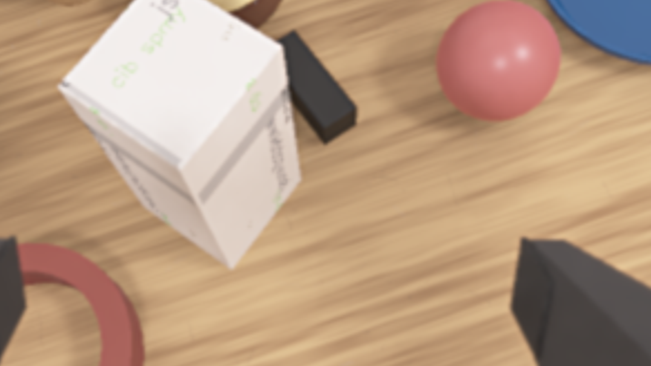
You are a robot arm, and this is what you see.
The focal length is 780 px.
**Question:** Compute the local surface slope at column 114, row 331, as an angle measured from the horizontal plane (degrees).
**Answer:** 0

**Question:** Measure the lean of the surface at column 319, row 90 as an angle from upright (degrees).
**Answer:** 90

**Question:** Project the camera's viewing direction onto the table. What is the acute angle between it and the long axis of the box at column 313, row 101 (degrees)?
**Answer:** 32

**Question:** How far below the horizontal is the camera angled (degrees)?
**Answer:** 69

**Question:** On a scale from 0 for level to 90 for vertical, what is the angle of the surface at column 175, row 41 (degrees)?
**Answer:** 0

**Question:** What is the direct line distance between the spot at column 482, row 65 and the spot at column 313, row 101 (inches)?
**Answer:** 3.2

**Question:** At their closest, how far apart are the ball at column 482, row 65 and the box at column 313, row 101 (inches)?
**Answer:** 1.6

